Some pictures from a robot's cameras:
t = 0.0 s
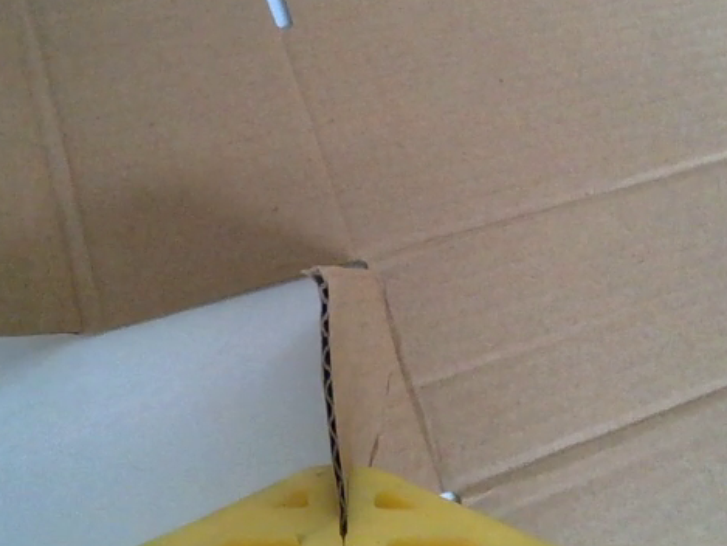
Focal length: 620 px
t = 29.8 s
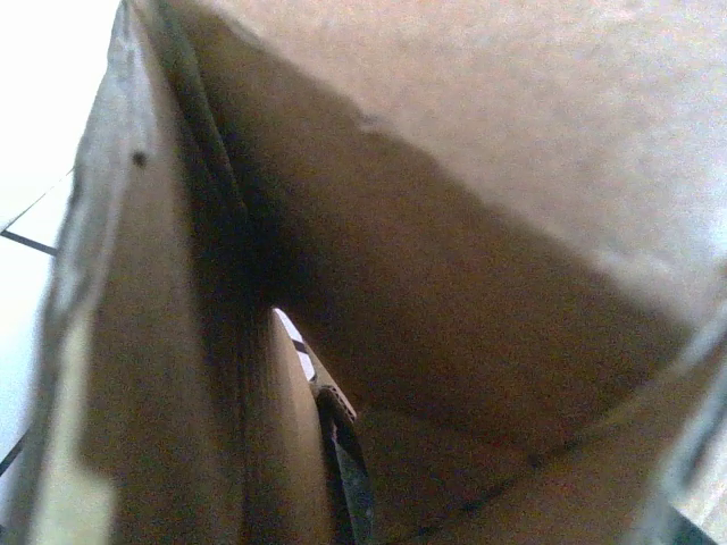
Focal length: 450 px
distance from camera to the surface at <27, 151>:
23.6 cm
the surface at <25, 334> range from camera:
19.6 cm
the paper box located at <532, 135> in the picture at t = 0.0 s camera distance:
14.5 cm
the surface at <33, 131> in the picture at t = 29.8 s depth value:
23.6 cm
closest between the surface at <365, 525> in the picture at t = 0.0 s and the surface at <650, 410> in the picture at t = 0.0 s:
the surface at <365, 525> in the picture at t = 0.0 s
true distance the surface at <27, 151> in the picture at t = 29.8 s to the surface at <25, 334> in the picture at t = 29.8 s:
10.4 cm
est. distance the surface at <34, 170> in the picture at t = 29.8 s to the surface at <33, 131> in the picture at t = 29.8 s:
2.1 cm
